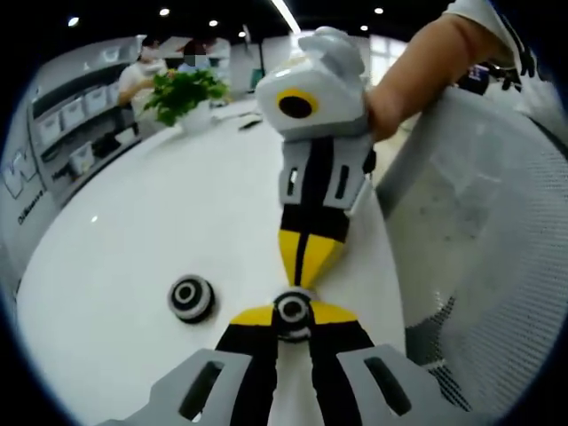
how far between the point at (432, 205) and the point at (256, 287)
Answer in cm. About 188.3 centimetres.
Which sits in front relative to the camera, the point at (185, 329) or the point at (218, 242)? The point at (185, 329) is nearer.
What's the range from the camera to the point at (357, 326), in cm? 7.3 centimetres, roughly.
I need to know: is the point at (432, 205) nearer the camera than the point at (221, 153) is? Yes or no? no
What is the distance between the camera and the point at (352, 111), in cm? It's 10.5 centimetres away.
I want to know how far the point at (256, 287) is from the camera. Answer in cm. 15.4 centimetres or so.
Judging from the image, how far is the point at (221, 153) from the point at (218, 242), in cm? Estimated: 29.3 centimetres.
